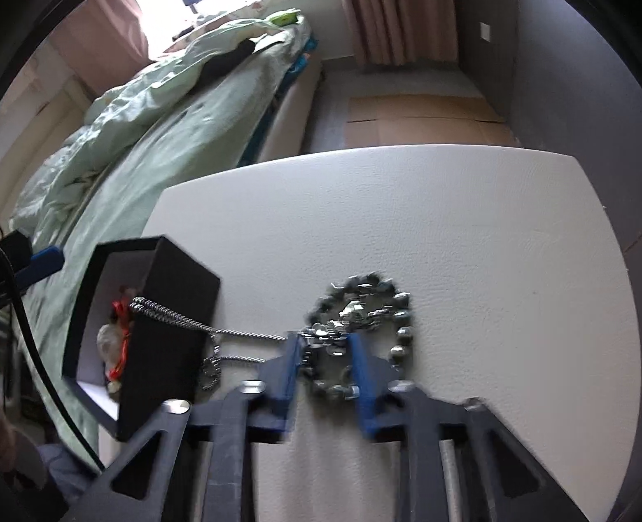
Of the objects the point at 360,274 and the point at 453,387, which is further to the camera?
the point at 360,274

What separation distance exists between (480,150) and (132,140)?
0.682 m

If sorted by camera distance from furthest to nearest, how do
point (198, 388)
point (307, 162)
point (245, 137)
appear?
point (245, 137), point (307, 162), point (198, 388)

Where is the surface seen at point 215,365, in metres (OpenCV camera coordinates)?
(-0.065, 0.063, 0.136)

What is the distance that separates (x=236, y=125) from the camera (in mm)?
399

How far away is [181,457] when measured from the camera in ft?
0.138

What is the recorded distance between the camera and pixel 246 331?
14.1cm

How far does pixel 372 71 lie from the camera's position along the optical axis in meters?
1.157

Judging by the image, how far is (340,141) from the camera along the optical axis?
34.81 inches

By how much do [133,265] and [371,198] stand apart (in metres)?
0.186

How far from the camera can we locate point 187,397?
12.3cm

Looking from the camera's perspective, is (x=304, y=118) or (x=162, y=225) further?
(x=304, y=118)

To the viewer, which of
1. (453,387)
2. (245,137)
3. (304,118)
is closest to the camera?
(453,387)

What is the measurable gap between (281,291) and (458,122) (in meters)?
1.025

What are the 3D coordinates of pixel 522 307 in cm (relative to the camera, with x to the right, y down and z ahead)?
(10.7, 2.3, 10.2)

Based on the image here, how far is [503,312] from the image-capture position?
10.5 centimetres

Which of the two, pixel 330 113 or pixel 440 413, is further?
pixel 330 113

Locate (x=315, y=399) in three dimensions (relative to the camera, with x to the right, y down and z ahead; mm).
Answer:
(-3, 69, 114)

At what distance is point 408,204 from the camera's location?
151mm

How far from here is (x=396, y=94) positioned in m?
0.978

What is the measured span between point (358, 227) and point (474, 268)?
7.3cm

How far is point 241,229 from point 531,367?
0.204m

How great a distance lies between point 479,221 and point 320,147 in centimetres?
87.2
